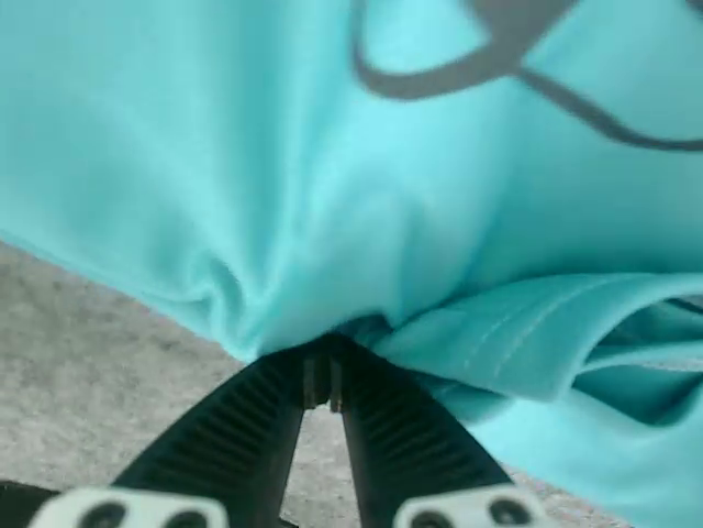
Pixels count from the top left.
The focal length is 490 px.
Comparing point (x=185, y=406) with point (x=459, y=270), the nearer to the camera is point (x=459, y=270).
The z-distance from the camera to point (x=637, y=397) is thirteen centimetres.
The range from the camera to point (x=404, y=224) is eleven centimetres.
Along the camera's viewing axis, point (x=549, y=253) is eleven centimetres out.
